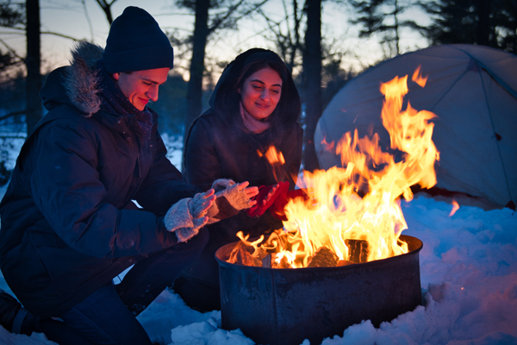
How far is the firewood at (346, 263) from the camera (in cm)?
217.8
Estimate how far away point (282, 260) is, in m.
2.43
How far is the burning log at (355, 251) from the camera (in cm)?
256.9
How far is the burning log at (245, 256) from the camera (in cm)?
249.2
